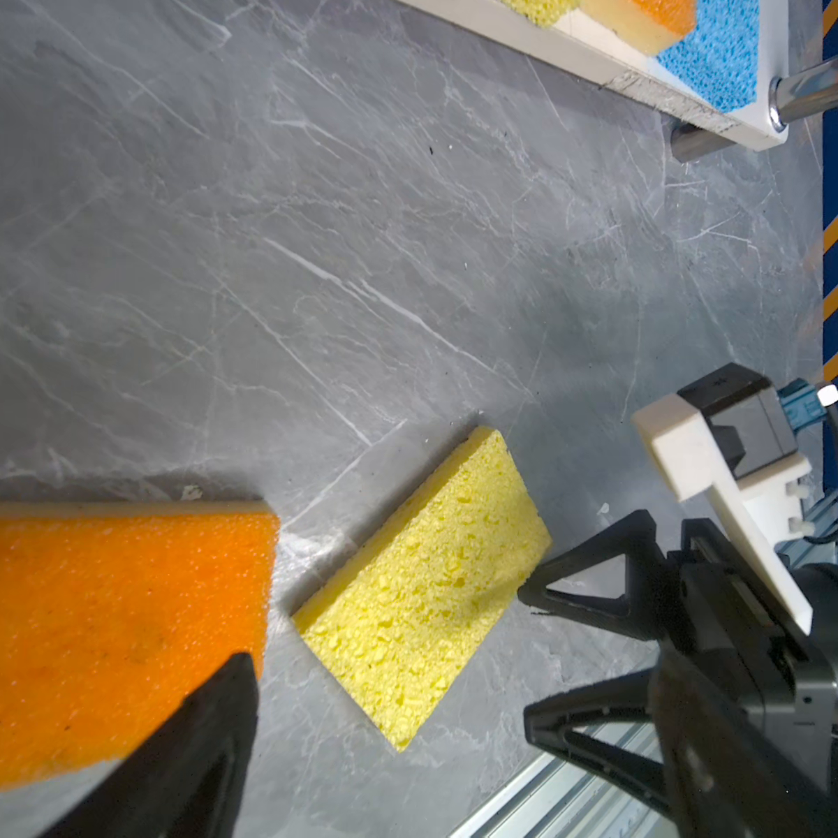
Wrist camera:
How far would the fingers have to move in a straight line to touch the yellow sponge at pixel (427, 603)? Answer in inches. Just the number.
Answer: 4.9
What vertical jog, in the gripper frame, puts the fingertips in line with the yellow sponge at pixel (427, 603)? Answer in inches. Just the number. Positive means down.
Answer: 3.2
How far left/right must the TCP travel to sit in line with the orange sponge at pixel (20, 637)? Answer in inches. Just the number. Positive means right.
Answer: -4.5
